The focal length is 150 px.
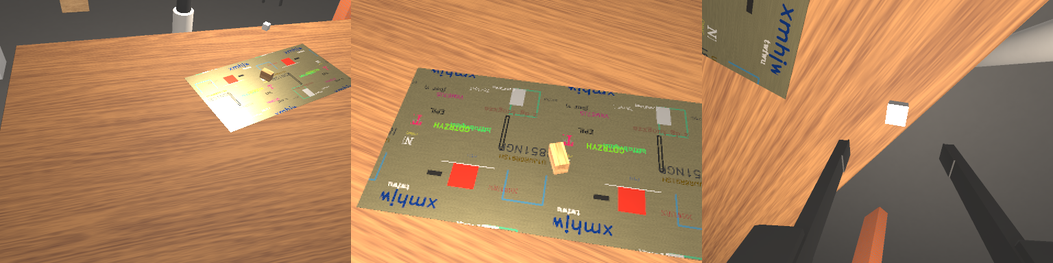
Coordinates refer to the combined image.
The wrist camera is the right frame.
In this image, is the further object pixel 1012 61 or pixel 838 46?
pixel 1012 61

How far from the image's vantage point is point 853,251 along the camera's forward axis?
6.020 ft

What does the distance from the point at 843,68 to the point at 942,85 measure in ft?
0.413

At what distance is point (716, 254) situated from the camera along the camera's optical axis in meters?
0.444

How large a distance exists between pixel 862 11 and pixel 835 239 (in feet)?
7.261

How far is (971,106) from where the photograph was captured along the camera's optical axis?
1.041 m

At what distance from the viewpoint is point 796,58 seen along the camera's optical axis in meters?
0.203

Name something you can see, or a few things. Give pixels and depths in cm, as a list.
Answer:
- cube (897, 113): 18.2 cm

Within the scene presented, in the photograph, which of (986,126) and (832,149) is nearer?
(832,149)

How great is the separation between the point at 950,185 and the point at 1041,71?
0.965 metres

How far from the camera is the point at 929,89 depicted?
19.0 centimetres

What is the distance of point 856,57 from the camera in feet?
0.624

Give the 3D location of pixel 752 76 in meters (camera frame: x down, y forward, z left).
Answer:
(-0.079, 0.223, 0.182)

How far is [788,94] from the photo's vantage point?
0.224m

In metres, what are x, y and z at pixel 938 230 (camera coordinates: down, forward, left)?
(0.954, 1.484, -0.595)

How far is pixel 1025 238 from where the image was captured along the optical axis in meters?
1.350

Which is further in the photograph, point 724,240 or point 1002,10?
point 724,240

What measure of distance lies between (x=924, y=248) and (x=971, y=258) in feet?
1.513
